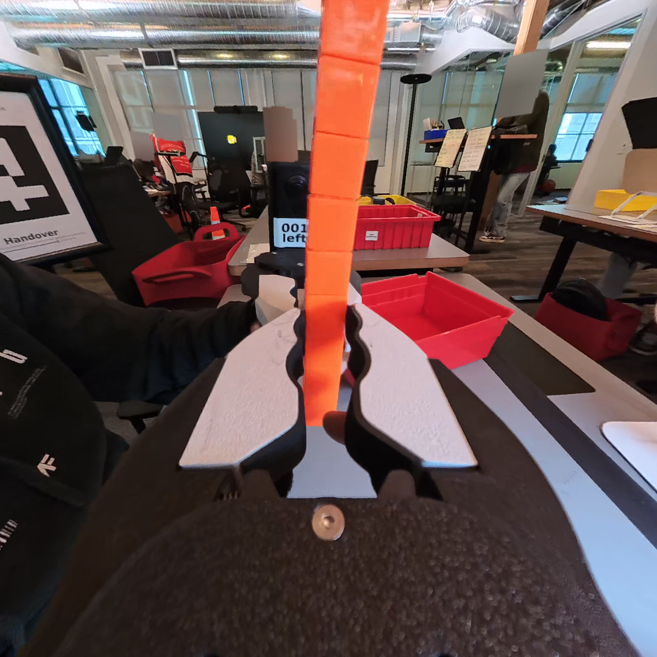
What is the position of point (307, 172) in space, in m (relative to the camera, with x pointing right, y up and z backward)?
(-0.017, 0.124, -0.220)

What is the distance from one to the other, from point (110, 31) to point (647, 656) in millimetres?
7202

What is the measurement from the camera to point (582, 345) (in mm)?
1627

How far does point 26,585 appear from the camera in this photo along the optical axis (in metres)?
0.22

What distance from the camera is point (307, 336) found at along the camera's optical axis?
137 mm

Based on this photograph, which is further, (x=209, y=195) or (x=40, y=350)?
(x=209, y=195)

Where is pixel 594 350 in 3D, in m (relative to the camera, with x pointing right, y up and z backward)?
(1.529, -0.129, -1.584)

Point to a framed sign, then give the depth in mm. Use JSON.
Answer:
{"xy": [32, 184], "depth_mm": 523}

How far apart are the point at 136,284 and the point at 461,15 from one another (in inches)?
234.10

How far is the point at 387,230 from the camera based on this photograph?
35.61 inches

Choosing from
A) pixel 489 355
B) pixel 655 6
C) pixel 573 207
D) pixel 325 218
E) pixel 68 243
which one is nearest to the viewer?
pixel 325 218

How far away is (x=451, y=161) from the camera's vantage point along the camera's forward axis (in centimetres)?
264.1

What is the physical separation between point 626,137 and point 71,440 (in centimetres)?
597.9

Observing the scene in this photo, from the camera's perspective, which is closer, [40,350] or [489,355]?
[40,350]

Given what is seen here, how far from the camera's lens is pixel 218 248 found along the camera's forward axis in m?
1.17

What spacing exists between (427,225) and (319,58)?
3.027 feet

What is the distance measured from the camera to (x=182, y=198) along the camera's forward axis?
146.54 inches

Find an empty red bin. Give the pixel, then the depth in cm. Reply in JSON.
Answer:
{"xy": [462, 341], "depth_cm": 44.1}

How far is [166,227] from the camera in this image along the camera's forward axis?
1.15 meters
